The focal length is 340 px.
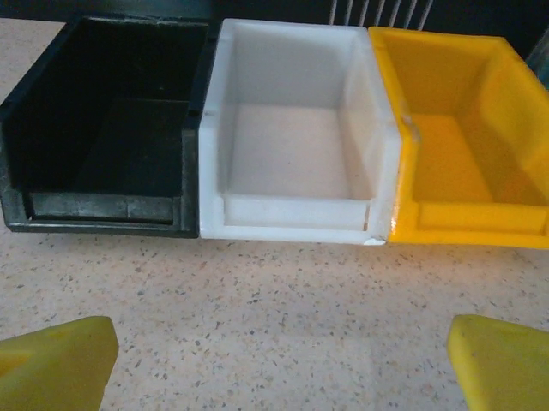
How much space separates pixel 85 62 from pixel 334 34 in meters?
0.21

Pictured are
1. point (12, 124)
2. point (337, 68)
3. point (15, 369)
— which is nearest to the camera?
point (15, 369)

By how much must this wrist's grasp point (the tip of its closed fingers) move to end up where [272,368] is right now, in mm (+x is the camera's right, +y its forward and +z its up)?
(-3, 102, -59)

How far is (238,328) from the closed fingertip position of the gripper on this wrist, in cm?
12.4

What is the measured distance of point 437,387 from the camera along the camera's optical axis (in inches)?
7.63

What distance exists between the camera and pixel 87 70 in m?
0.28

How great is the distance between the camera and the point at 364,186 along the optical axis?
237 mm

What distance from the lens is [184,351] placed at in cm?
19.8

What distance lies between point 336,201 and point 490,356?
14.2cm

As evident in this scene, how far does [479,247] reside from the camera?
0.828 feet

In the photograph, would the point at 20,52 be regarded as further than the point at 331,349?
Yes

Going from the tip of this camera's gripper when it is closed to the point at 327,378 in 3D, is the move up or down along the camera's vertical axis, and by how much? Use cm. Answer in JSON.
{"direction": "down", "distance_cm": 6.4}

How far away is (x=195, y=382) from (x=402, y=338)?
12.8cm

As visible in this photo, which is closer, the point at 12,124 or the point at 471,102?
the point at 12,124

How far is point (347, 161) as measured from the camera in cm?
28.8

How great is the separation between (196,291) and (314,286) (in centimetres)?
7.8

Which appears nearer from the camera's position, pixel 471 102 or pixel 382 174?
pixel 382 174

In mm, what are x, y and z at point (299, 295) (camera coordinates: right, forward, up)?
(16, 223, -58)

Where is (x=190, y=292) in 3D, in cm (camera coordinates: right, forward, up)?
(-5.6, 22.0, -5.5)

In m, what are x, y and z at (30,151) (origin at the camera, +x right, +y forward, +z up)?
(-0.158, 0.213, 0.037)

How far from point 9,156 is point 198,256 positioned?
0.13 meters

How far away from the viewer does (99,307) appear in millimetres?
210

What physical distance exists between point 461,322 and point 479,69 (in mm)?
297

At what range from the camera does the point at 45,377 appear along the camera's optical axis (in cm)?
6.8

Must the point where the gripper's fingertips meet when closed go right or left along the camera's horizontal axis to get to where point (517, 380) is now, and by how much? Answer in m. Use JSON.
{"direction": "right", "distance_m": 0.048}

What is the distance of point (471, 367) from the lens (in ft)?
0.27

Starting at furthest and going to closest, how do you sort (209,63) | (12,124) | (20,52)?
(20,52) → (209,63) → (12,124)
